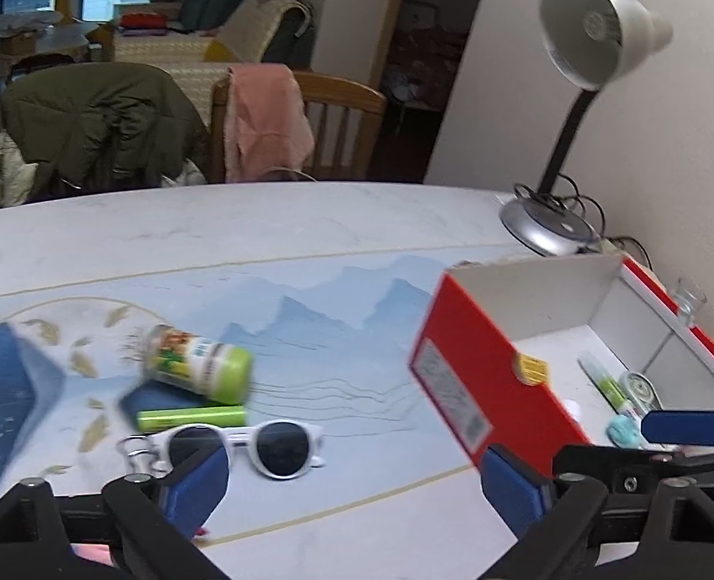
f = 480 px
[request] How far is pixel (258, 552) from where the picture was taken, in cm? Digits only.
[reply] 27.1
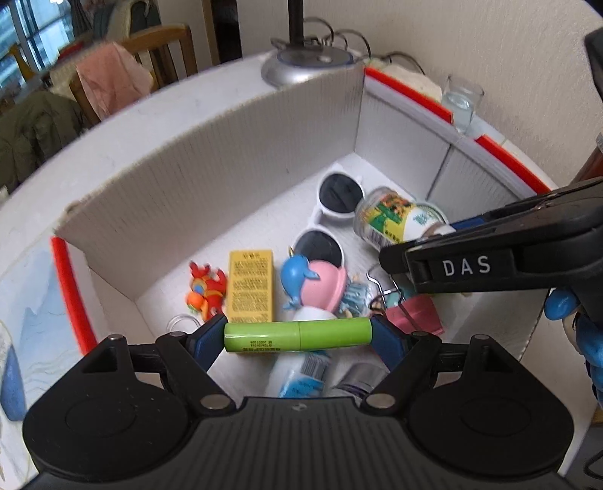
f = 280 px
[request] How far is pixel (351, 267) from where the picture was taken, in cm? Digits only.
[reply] 22.9
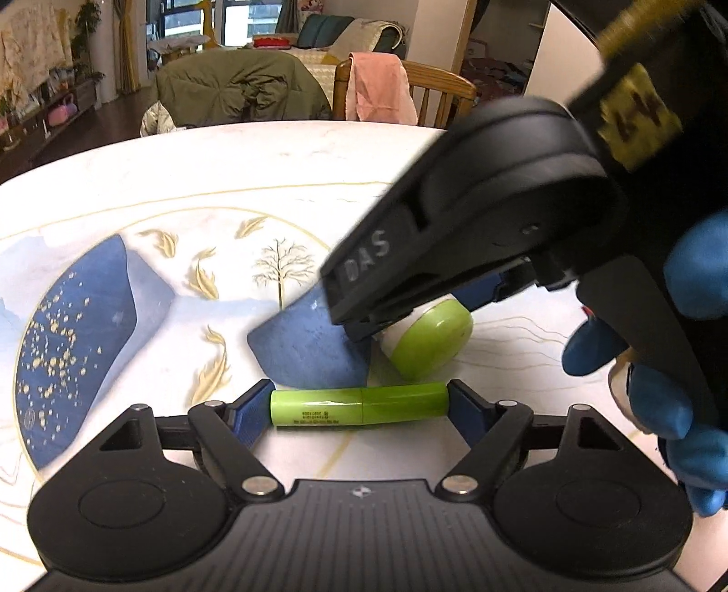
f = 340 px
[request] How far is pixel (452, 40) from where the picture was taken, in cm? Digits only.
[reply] 148.3
